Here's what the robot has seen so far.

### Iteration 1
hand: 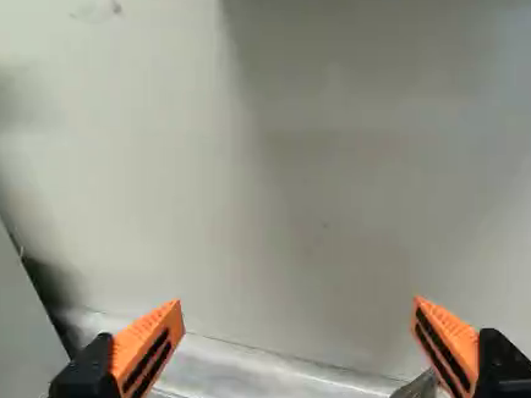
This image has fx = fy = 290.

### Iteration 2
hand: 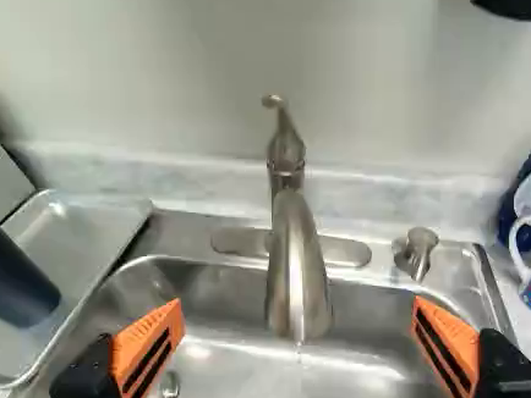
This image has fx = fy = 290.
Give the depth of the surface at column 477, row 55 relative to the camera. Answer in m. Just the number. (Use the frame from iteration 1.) 0.216
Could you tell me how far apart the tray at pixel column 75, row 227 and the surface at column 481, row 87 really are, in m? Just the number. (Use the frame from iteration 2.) 0.664
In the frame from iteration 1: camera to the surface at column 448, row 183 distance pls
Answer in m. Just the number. 0.247
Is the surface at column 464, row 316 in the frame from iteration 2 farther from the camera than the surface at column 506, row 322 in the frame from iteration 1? yes
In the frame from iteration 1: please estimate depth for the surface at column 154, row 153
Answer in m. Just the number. 0.350
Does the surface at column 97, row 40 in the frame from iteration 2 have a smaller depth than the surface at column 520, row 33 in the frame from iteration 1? no
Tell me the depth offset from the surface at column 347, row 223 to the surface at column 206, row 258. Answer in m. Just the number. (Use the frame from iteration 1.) 0.082
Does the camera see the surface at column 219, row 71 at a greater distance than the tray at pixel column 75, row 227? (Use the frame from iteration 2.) no
